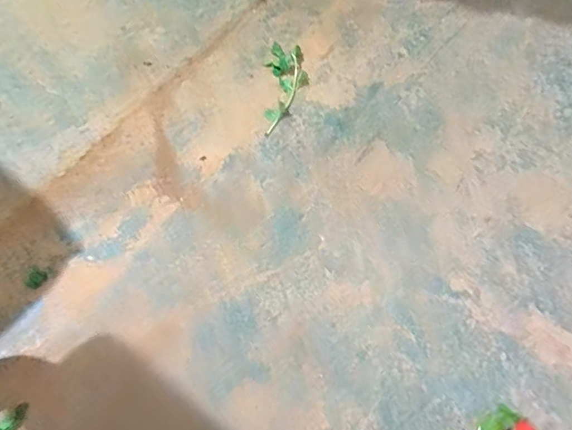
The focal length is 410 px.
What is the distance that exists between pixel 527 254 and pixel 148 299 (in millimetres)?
501

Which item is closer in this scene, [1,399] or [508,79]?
[1,399]

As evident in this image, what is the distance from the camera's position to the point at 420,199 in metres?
0.585

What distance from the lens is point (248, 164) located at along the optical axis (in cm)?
61.0

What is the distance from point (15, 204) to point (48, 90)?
20.9 cm

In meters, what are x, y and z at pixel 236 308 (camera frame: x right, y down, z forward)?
(-0.062, 0.118, 0.515)

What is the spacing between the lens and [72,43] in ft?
2.323

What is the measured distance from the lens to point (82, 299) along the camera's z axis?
0.515 metres

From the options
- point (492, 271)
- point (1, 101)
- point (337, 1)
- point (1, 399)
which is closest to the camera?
point (1, 399)

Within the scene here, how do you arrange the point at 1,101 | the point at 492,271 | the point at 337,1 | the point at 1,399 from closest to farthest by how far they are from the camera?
the point at 1,399 → the point at 492,271 → the point at 1,101 → the point at 337,1

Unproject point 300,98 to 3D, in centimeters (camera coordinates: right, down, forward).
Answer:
(2.3, -19.1, 66.6)

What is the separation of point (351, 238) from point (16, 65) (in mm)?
632

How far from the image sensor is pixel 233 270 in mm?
537

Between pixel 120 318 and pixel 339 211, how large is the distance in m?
0.318

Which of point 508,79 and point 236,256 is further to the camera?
point 508,79

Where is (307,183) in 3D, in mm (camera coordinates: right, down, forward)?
(31, -46, 595)

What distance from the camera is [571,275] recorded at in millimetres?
531

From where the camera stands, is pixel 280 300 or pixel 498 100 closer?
pixel 280 300

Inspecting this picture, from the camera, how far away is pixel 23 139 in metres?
0.638

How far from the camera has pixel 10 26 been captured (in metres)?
0.728

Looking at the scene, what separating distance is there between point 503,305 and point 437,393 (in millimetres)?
143

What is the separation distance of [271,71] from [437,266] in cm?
41.2

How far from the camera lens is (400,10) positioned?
2.463 feet
